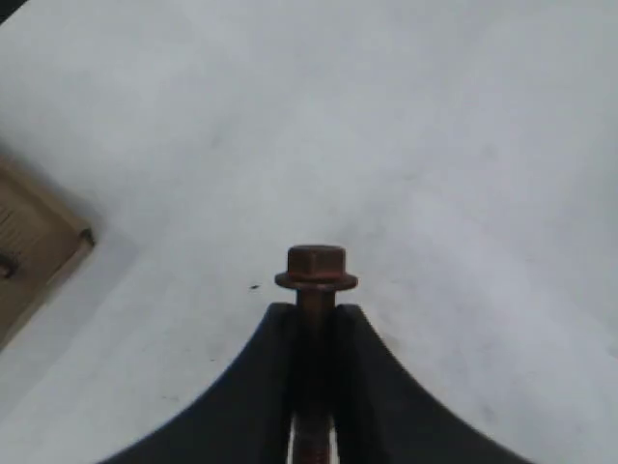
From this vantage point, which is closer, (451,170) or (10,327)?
(10,327)

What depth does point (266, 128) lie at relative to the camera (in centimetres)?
35.2

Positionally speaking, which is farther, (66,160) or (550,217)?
(550,217)

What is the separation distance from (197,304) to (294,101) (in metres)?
0.164

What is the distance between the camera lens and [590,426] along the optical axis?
0.374 metres

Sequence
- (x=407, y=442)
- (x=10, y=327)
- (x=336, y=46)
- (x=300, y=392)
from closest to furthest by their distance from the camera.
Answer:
(x=407, y=442) → (x=300, y=392) → (x=10, y=327) → (x=336, y=46)

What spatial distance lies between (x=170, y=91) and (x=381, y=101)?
162 millimetres

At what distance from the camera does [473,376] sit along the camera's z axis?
14.07 inches

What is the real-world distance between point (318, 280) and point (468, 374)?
0.953ft

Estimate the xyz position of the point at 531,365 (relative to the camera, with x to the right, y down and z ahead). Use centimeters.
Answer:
(17.1, 11.9, 37.2)

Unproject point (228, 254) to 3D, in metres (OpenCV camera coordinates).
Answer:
(-0.056, 0.030, 0.327)

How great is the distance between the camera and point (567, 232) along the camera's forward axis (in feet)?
1.331

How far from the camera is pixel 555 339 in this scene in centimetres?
38.2

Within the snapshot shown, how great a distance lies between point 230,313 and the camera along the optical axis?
32.0 centimetres

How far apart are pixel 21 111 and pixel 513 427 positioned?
40.7cm

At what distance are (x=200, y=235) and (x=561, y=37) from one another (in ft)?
1.226

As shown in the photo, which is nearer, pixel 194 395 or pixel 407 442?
pixel 407 442

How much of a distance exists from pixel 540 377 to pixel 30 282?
0.366 meters

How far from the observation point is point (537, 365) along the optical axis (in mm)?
373

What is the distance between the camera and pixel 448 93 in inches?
15.78

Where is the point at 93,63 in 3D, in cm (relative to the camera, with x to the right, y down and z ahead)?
(-14.7, -10.0, 32.7)

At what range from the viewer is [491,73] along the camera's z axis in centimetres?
41.6

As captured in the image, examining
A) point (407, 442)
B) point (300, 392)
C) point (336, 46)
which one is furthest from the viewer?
point (336, 46)
